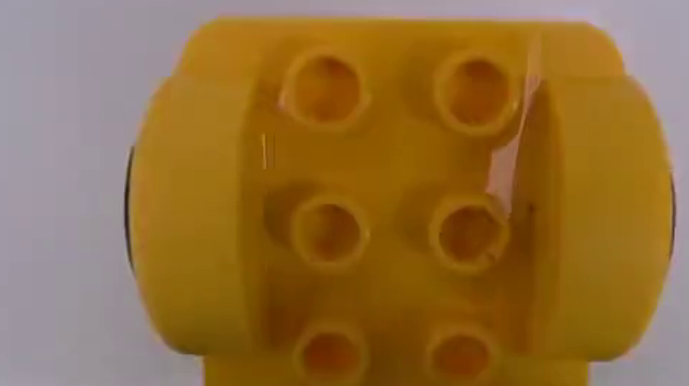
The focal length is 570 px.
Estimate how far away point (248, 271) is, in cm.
6.4
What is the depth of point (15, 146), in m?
0.133
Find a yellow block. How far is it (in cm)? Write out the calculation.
Location: (394, 245)
Edges: (141, 289), (660, 289)
Size in the image = 660 - 141 = 519 px
True size ≈ 5.9 cm
Depth = focal length * true size / size in the image = 570 * 5.9 / 519 = 6.5 cm
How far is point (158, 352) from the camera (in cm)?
14.3
